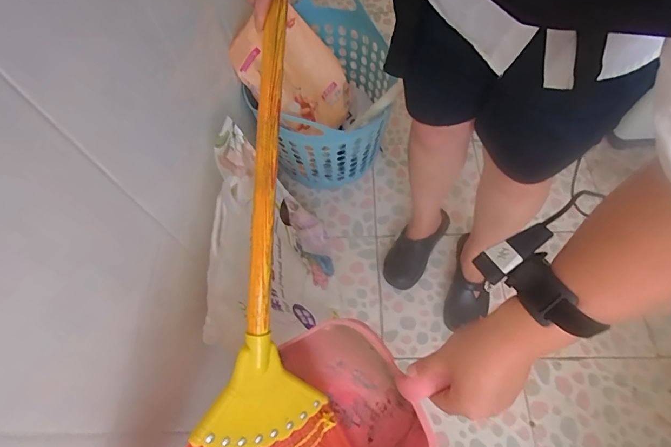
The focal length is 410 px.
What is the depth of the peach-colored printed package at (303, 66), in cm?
102.1
